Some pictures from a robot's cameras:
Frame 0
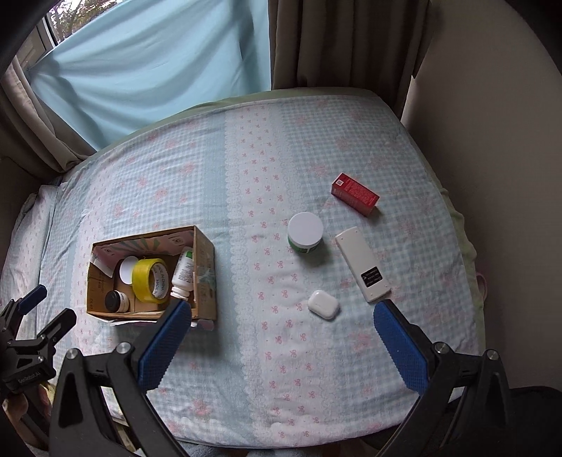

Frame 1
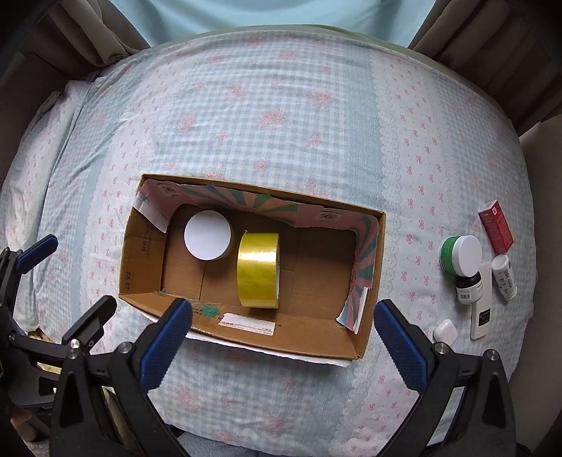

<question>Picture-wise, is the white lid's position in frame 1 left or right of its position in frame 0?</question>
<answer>left</answer>
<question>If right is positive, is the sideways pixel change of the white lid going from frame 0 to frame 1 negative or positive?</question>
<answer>negative</answer>
